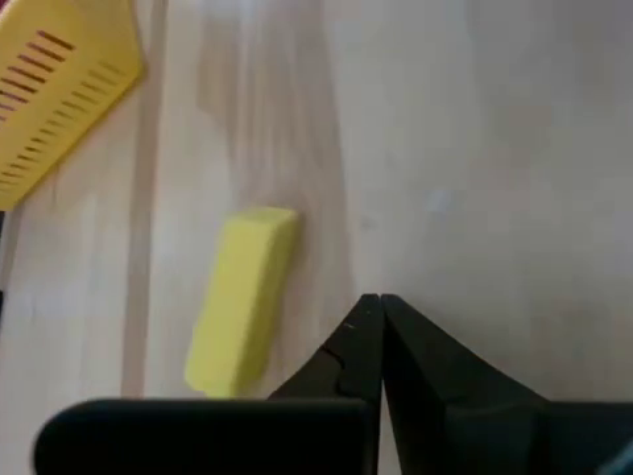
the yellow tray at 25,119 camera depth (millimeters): 212
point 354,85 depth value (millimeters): 132
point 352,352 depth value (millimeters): 72
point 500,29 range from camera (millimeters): 107
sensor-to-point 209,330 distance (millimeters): 134
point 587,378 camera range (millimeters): 81
